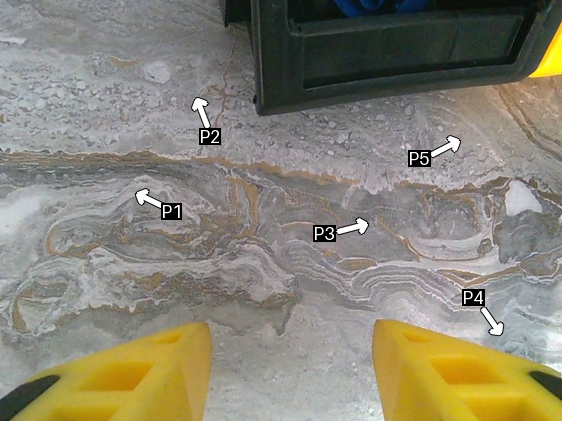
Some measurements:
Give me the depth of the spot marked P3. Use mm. 150
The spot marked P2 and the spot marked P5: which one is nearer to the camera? spot marked P2
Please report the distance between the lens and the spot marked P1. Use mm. 132
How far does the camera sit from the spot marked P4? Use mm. 155
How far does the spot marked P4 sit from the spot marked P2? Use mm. 169
